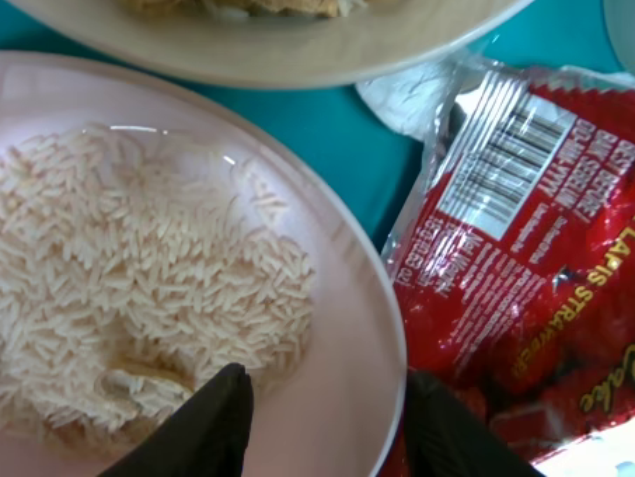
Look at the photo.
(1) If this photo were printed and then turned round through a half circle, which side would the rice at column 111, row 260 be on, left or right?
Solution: right
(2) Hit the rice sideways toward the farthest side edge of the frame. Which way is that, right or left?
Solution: right
